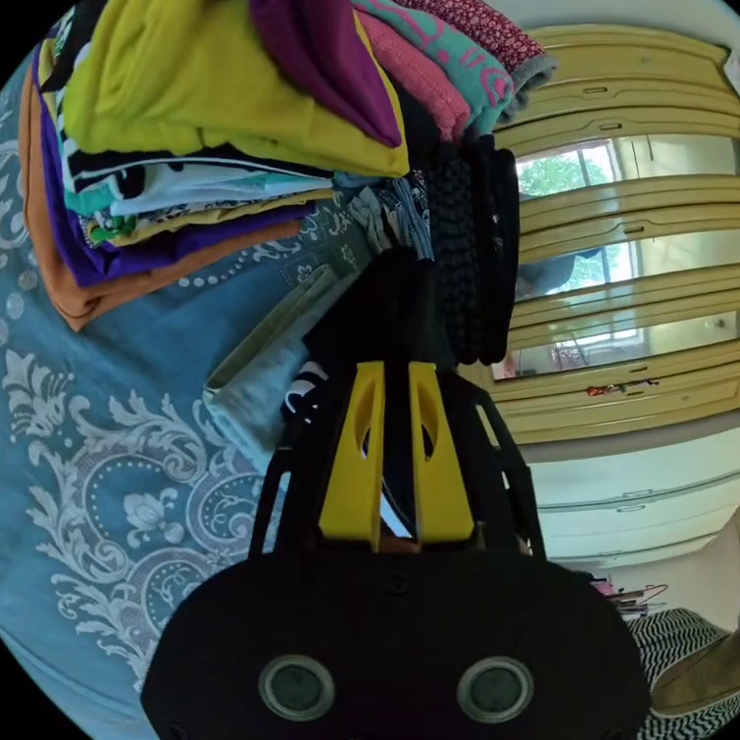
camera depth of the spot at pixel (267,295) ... 59.0 centimetres
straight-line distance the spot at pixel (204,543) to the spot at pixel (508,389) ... 247.4 centimetres
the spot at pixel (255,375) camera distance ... 44.5 centimetres
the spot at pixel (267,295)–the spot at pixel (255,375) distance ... 23.1 centimetres
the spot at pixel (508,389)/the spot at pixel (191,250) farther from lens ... the spot at pixel (508,389)
